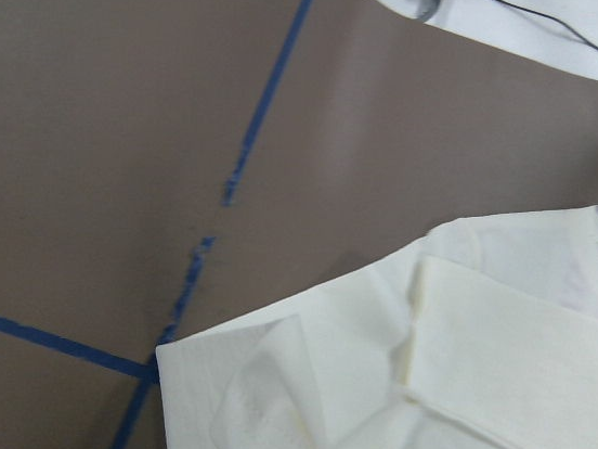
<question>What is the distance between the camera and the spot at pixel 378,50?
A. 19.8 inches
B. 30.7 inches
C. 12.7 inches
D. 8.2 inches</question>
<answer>A</answer>
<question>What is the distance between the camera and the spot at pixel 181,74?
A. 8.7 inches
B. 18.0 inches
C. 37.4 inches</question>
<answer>B</answer>
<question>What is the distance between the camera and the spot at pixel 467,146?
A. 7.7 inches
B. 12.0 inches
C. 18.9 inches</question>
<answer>C</answer>
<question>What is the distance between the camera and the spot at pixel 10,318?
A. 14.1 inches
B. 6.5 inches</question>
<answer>A</answer>
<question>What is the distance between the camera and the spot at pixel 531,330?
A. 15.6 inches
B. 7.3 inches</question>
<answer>A</answer>
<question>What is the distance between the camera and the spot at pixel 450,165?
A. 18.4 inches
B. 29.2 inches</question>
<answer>A</answer>
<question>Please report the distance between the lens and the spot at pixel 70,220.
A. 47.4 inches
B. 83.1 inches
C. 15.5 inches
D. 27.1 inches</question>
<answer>C</answer>
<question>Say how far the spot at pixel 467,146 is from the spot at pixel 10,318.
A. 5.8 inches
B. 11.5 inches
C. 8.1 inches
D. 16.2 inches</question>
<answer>D</answer>
